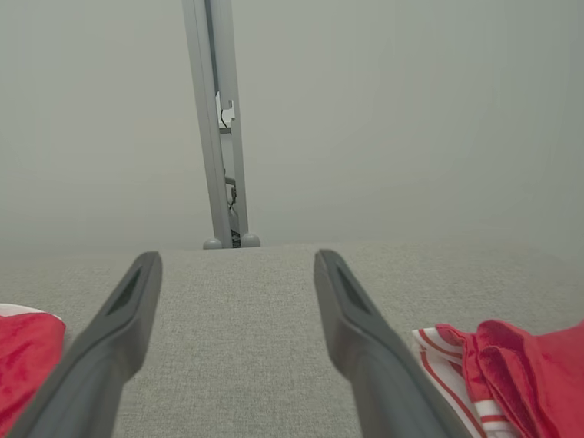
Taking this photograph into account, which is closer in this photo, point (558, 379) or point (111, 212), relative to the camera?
point (558, 379)

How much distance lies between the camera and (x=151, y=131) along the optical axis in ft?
2.128

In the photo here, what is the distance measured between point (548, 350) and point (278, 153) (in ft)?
1.710

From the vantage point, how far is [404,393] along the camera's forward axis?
0.231 ft

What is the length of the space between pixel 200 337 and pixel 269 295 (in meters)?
0.081

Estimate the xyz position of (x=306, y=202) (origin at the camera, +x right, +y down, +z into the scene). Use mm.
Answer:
(27, -31, 734)

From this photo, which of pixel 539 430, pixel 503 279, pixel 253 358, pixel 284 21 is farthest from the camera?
pixel 284 21

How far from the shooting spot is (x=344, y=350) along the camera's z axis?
8.5 centimetres

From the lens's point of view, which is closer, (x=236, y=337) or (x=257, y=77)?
(x=236, y=337)

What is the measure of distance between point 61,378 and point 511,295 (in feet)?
1.164

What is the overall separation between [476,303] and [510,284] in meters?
0.051

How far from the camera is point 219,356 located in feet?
0.889

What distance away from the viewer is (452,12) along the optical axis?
0.635 meters

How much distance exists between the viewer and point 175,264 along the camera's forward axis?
41.3 centimetres

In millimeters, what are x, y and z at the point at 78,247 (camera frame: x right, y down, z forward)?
(-425, 57, 700)

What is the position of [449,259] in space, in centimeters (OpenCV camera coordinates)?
(15.6, 4.1, 40.7)

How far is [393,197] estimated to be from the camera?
2.432 feet

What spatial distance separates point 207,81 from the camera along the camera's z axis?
64.0 centimetres

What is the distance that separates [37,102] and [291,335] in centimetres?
62.0

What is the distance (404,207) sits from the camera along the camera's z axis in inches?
29.56

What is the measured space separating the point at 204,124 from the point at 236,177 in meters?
0.112

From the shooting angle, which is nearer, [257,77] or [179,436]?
[179,436]

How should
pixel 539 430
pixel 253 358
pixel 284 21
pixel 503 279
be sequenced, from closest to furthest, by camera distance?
pixel 539 430, pixel 253 358, pixel 503 279, pixel 284 21
